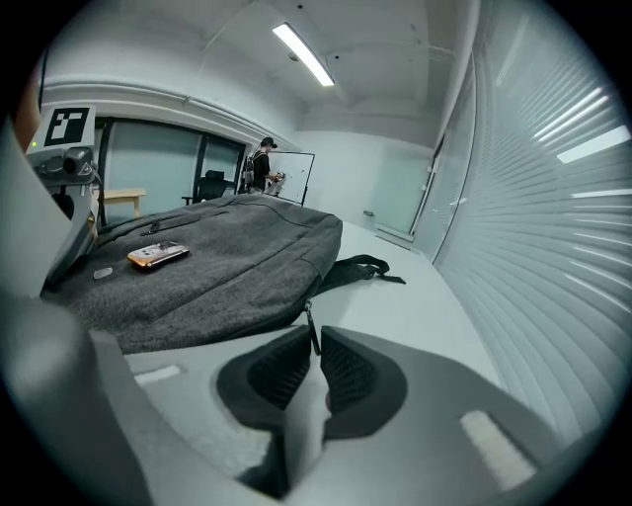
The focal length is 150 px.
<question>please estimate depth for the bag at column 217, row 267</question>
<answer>14.1 cm.</answer>
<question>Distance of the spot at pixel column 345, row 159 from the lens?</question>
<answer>273.7 cm.</answer>
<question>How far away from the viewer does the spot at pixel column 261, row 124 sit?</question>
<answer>226.2 cm.</answer>
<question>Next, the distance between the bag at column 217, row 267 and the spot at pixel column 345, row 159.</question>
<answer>330.2 cm.</answer>
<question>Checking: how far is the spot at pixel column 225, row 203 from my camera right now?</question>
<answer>30.8 cm.</answer>
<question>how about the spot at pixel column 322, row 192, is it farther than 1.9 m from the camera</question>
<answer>Yes.</answer>
